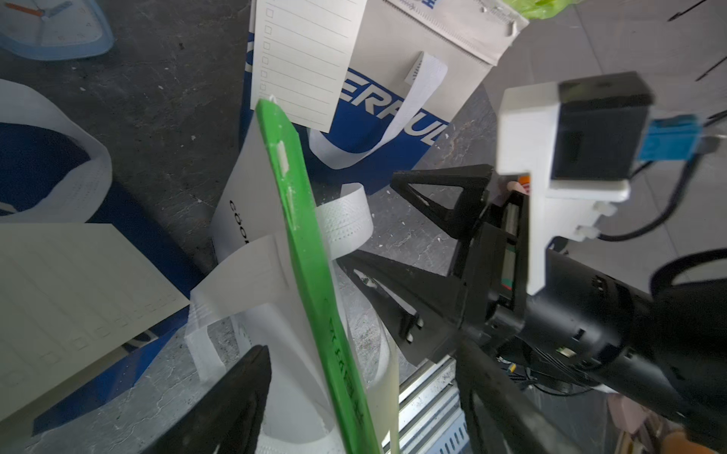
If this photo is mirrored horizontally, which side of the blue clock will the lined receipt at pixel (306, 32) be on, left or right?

Left.

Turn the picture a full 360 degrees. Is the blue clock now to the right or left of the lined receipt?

Left.

